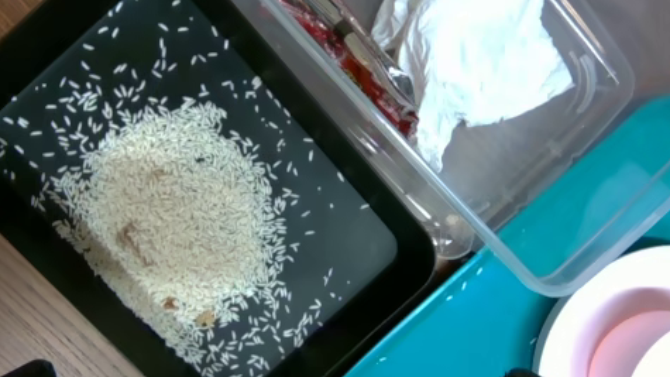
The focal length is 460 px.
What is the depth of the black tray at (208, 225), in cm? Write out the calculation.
True size ≈ 28.4 cm
Endpoints: (26, 20), (338, 370)
Size in pixels = √((338 - 26)² + (370 - 20)²) = 469 px
Depth = focal length · true size / size in pixels = 460 · 28.4 / 469 = 27.9 cm
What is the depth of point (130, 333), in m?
0.306
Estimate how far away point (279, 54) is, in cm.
28.7
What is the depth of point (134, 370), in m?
0.318
